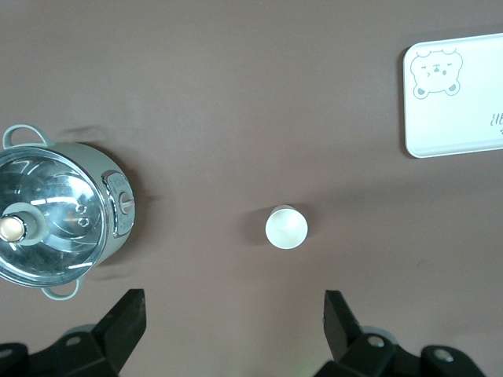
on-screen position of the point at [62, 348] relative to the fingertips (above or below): below
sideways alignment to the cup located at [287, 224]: 7.1cm to the right
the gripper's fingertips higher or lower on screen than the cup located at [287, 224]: lower
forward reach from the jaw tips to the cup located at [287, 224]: 39.4cm
